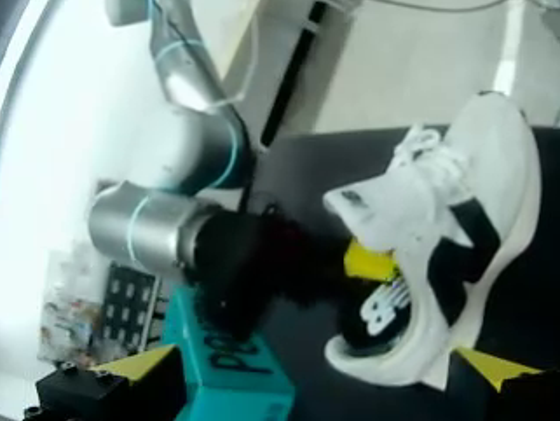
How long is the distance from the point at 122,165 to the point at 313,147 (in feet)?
8.486

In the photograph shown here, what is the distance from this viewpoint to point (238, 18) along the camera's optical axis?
3027 mm

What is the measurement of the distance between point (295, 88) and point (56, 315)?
3.094 meters

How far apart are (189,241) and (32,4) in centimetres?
300.5

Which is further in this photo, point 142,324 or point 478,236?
point 142,324

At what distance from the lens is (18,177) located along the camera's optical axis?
2.616 metres

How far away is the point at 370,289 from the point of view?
295mm

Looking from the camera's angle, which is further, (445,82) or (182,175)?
(445,82)

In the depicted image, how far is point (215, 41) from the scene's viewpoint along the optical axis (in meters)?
2.998

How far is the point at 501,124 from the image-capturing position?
0.271 metres

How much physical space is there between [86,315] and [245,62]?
8.894 feet

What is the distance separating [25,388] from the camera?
276.0cm

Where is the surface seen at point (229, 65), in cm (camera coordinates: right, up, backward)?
(-37.7, 103.2, -248.5)

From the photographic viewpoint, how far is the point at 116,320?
273.5cm

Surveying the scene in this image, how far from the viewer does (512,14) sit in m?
1.192

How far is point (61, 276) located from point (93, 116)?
1.404m

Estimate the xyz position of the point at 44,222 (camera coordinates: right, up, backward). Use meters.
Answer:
(-2.068, -0.100, -2.750)

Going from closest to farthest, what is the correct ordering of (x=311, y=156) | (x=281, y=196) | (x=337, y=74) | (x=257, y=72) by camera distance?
(x=311, y=156)
(x=281, y=196)
(x=337, y=74)
(x=257, y=72)

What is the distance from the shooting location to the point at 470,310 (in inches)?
11.06

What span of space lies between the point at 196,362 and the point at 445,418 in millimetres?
372

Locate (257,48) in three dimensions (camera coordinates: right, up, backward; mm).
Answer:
(-233, 1493, -3173)

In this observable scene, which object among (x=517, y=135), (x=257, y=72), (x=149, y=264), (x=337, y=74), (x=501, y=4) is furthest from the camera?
(x=257, y=72)

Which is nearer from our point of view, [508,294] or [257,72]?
[508,294]
